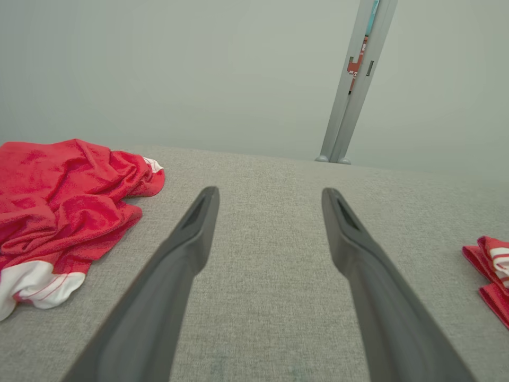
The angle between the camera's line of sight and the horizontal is 36 degrees.
